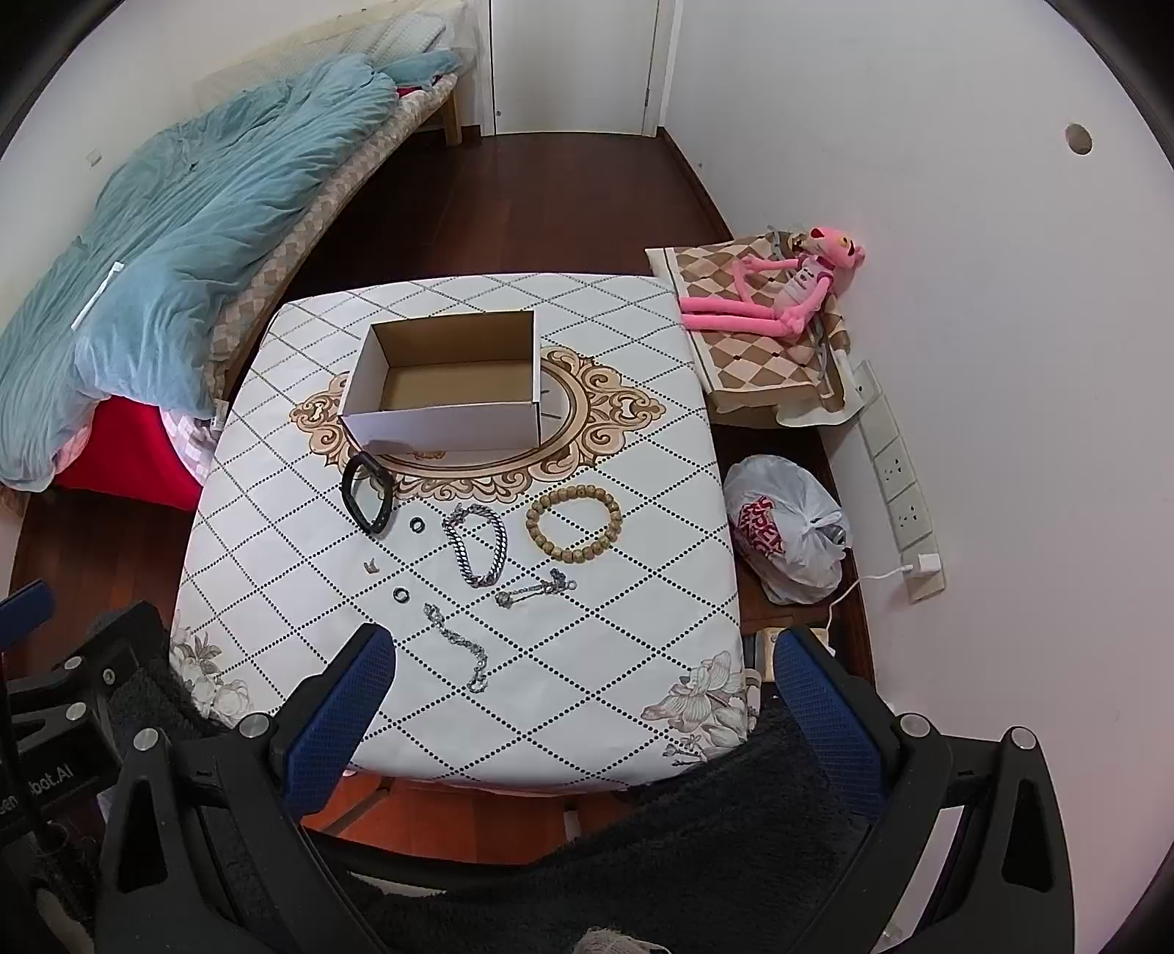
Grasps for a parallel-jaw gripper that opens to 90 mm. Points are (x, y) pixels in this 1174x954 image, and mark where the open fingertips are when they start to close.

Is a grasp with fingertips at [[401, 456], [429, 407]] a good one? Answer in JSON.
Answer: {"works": true}

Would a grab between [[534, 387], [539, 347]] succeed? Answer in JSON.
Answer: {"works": false, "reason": "too_narrow"}

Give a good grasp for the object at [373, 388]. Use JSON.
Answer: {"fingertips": [[510, 364], [564, 368]]}

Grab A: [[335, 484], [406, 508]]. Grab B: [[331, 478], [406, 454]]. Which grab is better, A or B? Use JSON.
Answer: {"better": "A", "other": "blocked"}

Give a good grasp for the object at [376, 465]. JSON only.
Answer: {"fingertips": [[333, 506], [410, 481]]}

